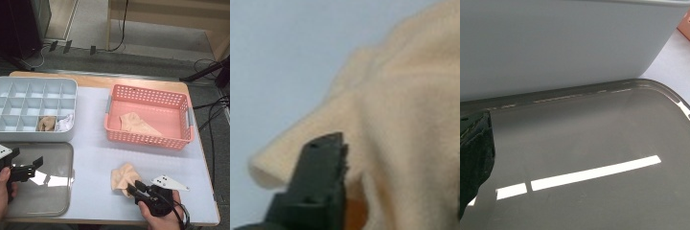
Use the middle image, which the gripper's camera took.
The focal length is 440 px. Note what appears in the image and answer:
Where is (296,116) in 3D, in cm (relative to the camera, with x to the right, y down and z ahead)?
(-1.9, 0.1, 17.9)

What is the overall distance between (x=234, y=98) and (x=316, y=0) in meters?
0.064

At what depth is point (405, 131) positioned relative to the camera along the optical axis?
0.097 metres

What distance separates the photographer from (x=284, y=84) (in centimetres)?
19.3

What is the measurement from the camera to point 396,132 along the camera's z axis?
9.7cm

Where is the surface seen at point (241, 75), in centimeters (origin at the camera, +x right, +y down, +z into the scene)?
(-4.8, -1.8, 20.9)

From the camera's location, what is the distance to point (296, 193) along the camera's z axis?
0.076 metres

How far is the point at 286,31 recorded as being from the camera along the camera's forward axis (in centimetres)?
21.5

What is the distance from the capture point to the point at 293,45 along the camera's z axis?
207 millimetres

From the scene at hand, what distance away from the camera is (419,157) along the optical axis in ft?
0.311

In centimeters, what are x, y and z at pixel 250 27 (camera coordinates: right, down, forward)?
(-4.8, -4.5, 22.9)

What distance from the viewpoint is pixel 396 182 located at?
0.305 feet

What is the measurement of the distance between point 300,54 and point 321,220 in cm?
13.7

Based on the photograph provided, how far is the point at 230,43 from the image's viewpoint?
0.227 meters
